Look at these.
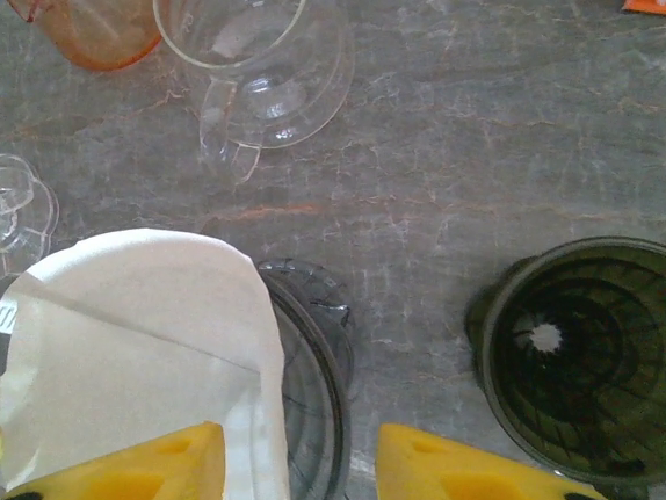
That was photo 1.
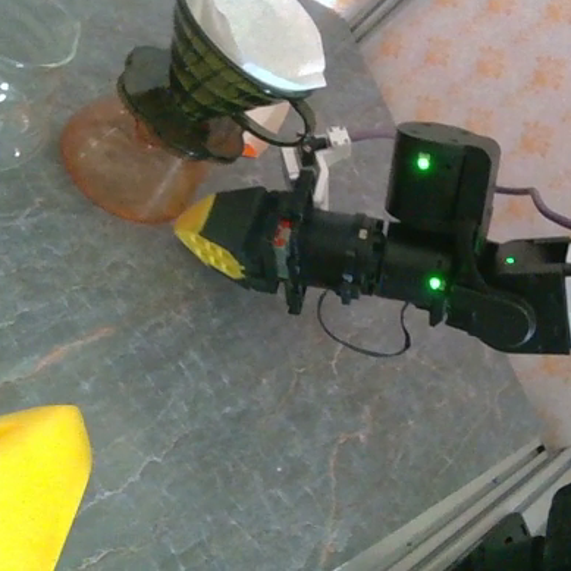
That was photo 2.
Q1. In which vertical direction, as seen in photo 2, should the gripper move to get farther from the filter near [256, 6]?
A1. down

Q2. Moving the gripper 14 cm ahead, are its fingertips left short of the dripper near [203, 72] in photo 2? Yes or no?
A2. Yes.

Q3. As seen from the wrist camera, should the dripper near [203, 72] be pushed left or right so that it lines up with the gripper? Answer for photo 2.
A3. right

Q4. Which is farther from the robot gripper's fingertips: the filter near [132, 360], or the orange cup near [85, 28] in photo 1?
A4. orange cup

